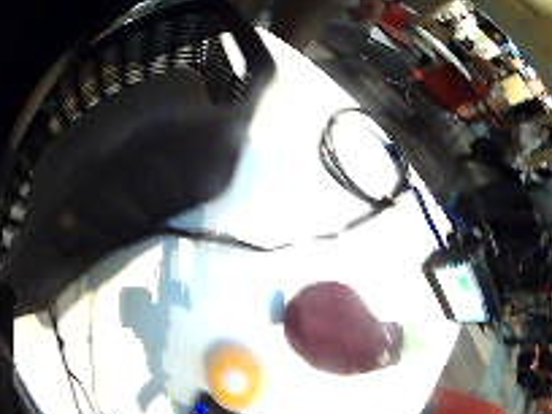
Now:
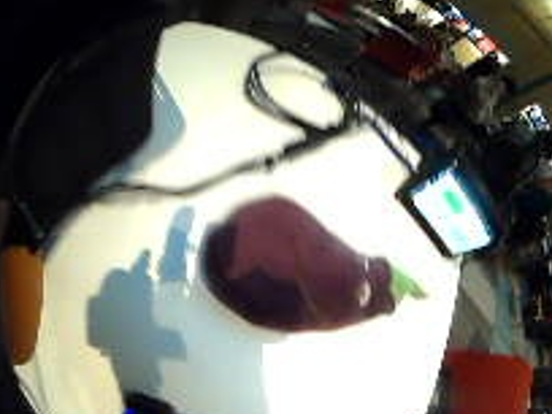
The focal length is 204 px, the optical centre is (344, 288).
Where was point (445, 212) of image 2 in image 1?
[456, 289]
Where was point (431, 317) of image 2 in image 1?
[426, 366]
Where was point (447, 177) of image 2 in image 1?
[463, 267]
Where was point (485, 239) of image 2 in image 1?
[482, 316]
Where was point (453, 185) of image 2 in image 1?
[466, 273]
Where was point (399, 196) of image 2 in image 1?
[425, 269]
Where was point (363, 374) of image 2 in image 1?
[366, 401]
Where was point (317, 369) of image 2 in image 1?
[336, 392]
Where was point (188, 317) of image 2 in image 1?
[255, 344]
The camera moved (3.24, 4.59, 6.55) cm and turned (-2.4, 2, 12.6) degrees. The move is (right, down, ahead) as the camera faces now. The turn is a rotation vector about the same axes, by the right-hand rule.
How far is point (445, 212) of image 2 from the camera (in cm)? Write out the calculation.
Match in image 1: (456, 289)
Lens distortion: too large to triangulate
Estimated depth: about 22.9 cm
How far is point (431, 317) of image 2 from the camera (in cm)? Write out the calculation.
Match in image 1: (426, 366)
Lens distortion: too large to triangulate
Estimated depth: about 26.0 cm
